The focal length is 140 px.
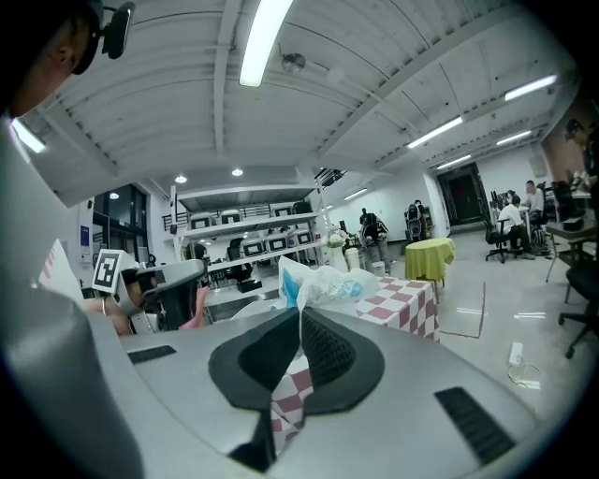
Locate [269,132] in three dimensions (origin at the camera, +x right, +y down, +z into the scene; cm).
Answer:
(-53.7, -178.1, 203.5)

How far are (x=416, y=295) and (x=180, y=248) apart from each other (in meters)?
2.001

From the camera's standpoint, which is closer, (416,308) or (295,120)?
(416,308)

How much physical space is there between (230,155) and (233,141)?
0.261 meters

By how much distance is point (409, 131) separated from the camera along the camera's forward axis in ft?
7.333

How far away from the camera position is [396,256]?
394.3 cm

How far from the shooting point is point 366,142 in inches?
106.85

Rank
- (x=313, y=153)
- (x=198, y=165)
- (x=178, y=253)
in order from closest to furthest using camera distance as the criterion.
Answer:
1. (x=178, y=253)
2. (x=198, y=165)
3. (x=313, y=153)

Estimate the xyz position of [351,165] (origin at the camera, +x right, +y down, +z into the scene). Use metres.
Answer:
(1.354, -1.941, 3.418)

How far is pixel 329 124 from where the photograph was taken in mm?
2077

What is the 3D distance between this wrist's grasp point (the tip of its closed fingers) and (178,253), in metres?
1.763

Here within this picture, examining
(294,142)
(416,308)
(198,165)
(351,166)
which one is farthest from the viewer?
(351,166)

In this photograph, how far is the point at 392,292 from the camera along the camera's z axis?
1.896 ft

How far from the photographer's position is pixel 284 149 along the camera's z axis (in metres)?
2.594

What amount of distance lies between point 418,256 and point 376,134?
8.653ft

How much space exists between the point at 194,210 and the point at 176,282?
227.2 cm

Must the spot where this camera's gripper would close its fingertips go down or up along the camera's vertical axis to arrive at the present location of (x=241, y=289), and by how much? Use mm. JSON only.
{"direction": "down", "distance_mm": 565}

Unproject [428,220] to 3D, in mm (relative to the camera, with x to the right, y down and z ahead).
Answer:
(4116, -557, 3635)

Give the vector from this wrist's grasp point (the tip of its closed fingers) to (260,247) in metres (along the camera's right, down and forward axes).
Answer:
(-0.535, 0.081, 1.751)

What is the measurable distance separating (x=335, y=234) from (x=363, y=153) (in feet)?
11.485

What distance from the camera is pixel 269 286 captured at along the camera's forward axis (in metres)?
1.685

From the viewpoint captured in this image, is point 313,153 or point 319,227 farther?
point 313,153

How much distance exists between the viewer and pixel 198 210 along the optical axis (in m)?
1.846

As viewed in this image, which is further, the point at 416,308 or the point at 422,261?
the point at 422,261

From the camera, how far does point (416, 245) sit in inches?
61.97

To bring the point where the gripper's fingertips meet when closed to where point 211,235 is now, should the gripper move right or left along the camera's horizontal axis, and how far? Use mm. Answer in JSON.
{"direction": "left", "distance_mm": 1236}

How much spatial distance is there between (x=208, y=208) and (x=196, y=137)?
1.160m
